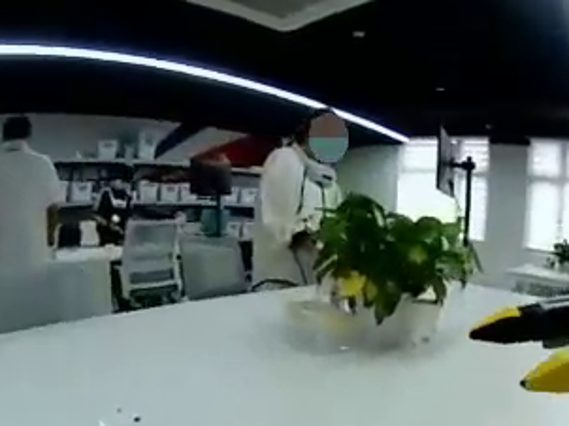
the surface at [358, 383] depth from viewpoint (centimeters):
62
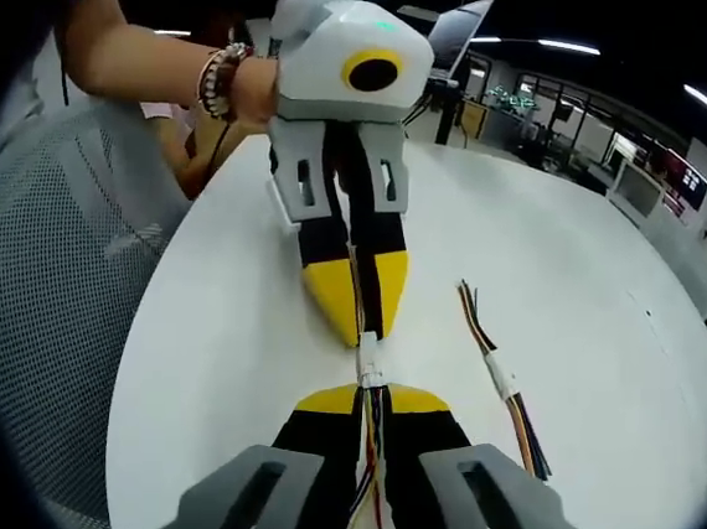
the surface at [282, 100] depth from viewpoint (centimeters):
11
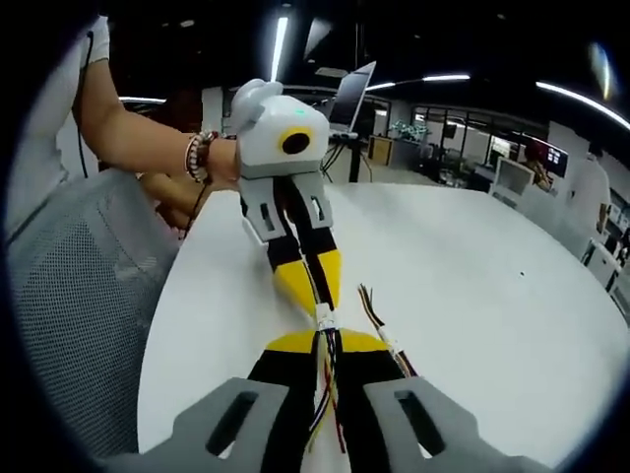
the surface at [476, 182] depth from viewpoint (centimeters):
312
